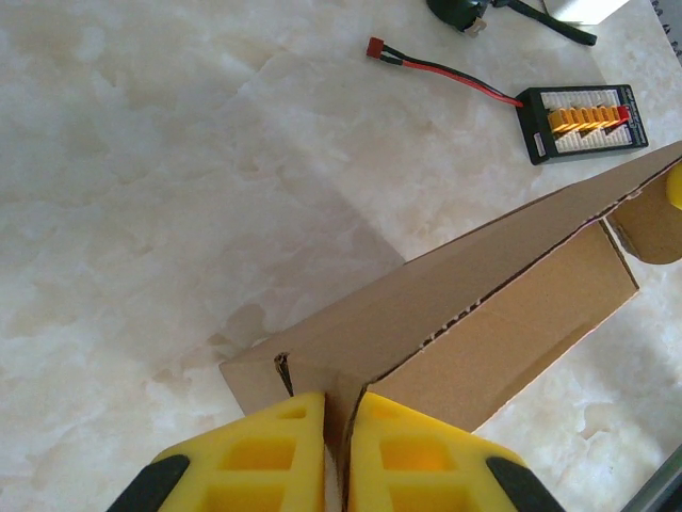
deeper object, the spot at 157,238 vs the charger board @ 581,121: charger board @ 581,121
